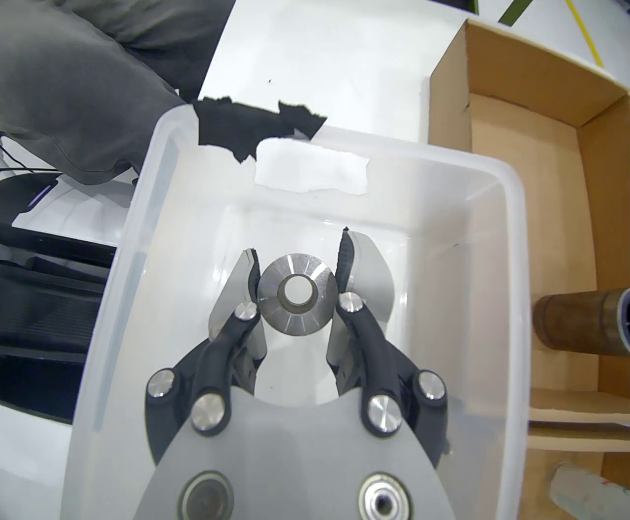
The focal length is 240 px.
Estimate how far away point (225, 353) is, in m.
0.07
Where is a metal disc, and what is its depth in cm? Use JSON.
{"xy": [298, 311], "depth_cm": 11.2}
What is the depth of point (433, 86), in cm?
24.0
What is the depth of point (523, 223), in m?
0.12
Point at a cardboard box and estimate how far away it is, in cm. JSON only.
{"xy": [506, 98], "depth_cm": 24.9}
